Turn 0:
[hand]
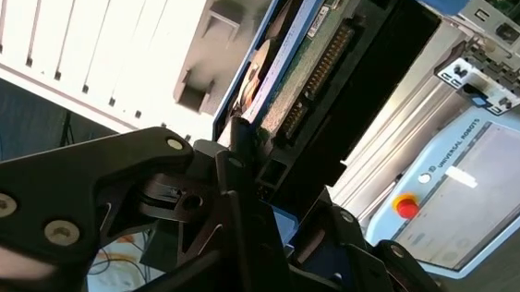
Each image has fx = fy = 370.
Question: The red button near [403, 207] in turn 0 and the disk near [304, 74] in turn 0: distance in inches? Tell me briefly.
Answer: Best guess: 18.6 in.

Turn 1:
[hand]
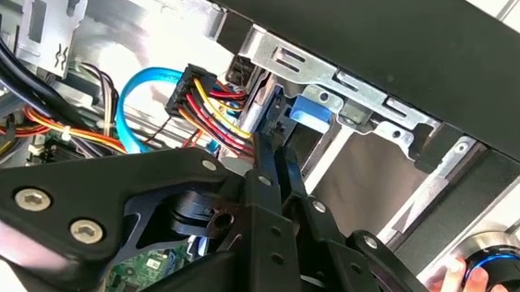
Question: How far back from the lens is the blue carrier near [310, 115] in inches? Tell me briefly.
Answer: 5.8 in from the camera.

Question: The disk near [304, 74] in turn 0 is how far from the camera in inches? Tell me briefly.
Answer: Maybe 4.7 in.

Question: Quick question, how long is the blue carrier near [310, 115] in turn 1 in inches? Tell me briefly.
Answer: Around 0.7 in long.

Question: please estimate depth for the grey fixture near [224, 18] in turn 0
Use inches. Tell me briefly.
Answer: 16.0 in, roughly.

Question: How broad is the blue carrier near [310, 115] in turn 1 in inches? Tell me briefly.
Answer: Roughly 0.4 in.

